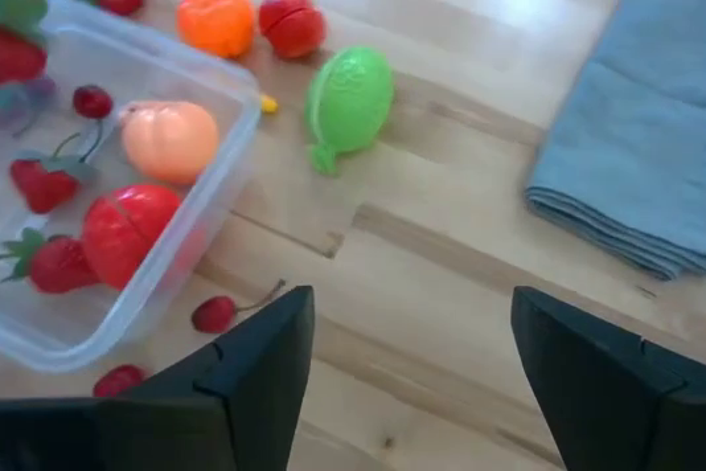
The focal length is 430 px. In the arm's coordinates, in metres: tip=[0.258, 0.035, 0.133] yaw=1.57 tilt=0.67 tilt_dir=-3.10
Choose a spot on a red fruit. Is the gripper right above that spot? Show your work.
Red fruit: at (128, 214)
Going straight down, the gripper lands at: (414, 342)
Error right in the image: about -0.146 m
Error up in the image: about 0.060 m
Image right, in the arm's axes = (cos(yaw), sin(yaw)) = (cos(1.57), sin(1.57)) = (0.001, 1.000)
Image up, in the arm's axes = (-sin(yaw), cos(yaw)) = (-1.000, 0.001)
Move = error right * image right + error up * image up = -0.146 * (0.001, 1.000) + 0.060 * (-1.000, 0.001) = (-0.060, -0.146) m
Target = tip + move = (0.258, 0.035) + (-0.060, -0.146) = (0.198, -0.111) m
Distance to move = sqrt((-0.060)^2 + (-0.146)^2) = 0.158 m
Lined up (within 0.02 m)? 0.158 >= 0.02, so no
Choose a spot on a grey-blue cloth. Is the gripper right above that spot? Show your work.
Grey-blue cloth: at (640, 181)
Going straight down, the gripper lands at: (414, 342)
Error right in the image: about 0.146 m
Error up in the image: about 0.098 m
Image right, in the arm's axes = (cos(yaw), sin(yaw)) = (cos(1.57), sin(1.57)) = (0.001, 1.000)
Image up, in the arm's axes = (-sin(yaw), cos(yaw)) = (-1.000, 0.001)
Move = error right * image right + error up * image up = 0.146 * (0.001, 1.000) + 0.098 * (-1.000, 0.001) = (-0.098, 0.146) m
Target = tip + move = (0.258, 0.035) + (-0.098, 0.146) = (0.160, 0.181) m
Distance to move = sqrt((-0.098)^2 + 0.146^2) = 0.176 m
Lined up (within 0.02 m)? 0.176 >= 0.02, so no
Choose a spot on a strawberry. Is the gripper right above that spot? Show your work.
Strawberry: at (52, 263)
Going straight down, the gripper lands at: (414, 342)
Error right in the image: about -0.198 m
Error up in the image: about 0.040 m
Image right, in the arm's axes = (cos(yaw), sin(yaw)) = (cos(1.57), sin(1.57)) = (0.001, 1.000)
Image up, in the arm's axes = (-sin(yaw), cos(yaw)) = (-1.000, 0.001)
Move = error right * image right + error up * image up = -0.198 * (0.001, 1.000) + 0.040 * (-1.000, 0.001) = (-0.040, -0.198) m
Target = tip + move = (0.258, 0.035) + (-0.040, -0.198) = (0.218, -0.163) m
Distance to move = sqrt((-0.040)^2 + (-0.198)^2) = 0.202 m
Lined up (within 0.02 m)? 0.202 >= 0.02, so no
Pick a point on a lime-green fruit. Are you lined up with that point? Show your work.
Lime-green fruit: at (352, 89)
Going straight down, the gripper lands at: (414, 342)
Error right in the image: about -0.034 m
Error up in the image: about 0.144 m
Image right, in the arm's axes = (cos(yaw), sin(yaw)) = (cos(1.57), sin(1.57)) = (0.001, 1.000)
Image up, in the arm's axes = (-sin(yaw), cos(yaw)) = (-1.000, 0.001)
Move = error right * image right + error up * image up = -0.034 * (0.001, 1.000) + 0.144 * (-1.000, 0.001) = (-0.144, -0.034) m
Target = tip + move = (0.258, 0.035) + (-0.144, -0.034) = (0.114, 0.001) m
Distance to move = sqrt((-0.144)^2 + (-0.034)^2) = 0.148 m
Lined up (within 0.02 m)? 0.148 >= 0.02, so no
